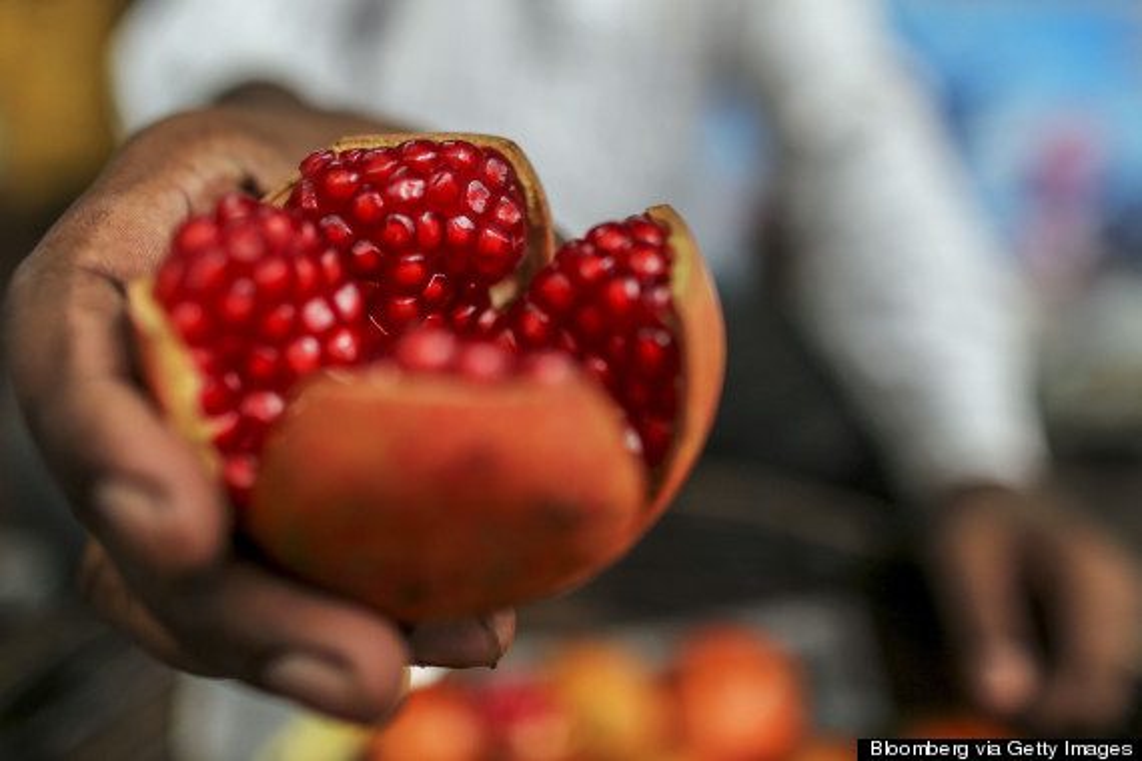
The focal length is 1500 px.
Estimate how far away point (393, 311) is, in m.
0.32
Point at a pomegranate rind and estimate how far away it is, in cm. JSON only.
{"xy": [447, 489], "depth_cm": 25.4}
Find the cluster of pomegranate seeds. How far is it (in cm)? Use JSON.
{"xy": [255, 317], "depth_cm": 27.5}
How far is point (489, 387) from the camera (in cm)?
25.1
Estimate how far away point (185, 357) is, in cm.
27.0
